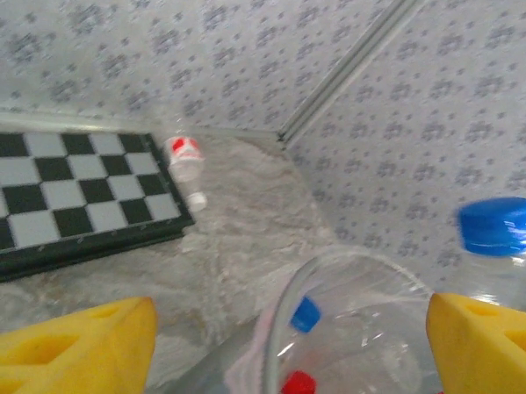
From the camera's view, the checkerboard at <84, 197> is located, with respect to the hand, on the left.
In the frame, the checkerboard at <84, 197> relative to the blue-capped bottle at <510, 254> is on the left.
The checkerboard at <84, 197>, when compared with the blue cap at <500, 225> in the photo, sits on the left.
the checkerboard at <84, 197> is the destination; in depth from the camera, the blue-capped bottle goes farther
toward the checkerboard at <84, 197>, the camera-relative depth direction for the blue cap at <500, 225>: farther
